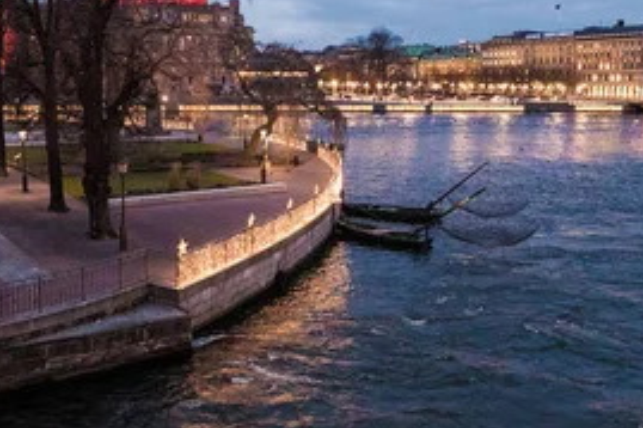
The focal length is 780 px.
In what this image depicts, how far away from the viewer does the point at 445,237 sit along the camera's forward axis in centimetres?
3342

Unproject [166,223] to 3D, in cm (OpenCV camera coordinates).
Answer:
(-516, 30, 2558)

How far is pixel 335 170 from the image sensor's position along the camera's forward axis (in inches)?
1406

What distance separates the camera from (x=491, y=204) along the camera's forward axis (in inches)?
1592

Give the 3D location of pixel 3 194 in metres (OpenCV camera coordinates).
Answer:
(-12.58, -0.73, 29.87)

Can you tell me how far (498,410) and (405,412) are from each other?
1920mm

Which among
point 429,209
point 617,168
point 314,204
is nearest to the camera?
point 314,204

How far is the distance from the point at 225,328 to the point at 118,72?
15706 mm

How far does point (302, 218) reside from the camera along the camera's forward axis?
2677 centimetres

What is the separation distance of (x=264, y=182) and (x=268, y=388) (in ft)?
59.7

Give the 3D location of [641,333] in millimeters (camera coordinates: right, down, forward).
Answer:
(8181, 3013, 21845)

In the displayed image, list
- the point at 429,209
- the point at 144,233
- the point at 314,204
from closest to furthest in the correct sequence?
1. the point at 144,233
2. the point at 314,204
3. the point at 429,209

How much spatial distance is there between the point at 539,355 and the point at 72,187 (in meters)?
20.6

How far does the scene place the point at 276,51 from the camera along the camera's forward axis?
47386 millimetres

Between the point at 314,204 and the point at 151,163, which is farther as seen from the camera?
the point at 151,163

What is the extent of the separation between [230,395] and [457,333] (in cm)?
707

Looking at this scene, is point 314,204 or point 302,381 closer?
point 302,381

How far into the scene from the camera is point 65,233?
23203 millimetres

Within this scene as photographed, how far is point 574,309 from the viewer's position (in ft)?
77.4

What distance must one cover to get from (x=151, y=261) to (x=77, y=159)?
2225cm

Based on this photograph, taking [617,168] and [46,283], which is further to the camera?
[617,168]

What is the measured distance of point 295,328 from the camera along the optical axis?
21.0 meters

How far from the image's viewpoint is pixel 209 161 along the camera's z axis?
4186 cm
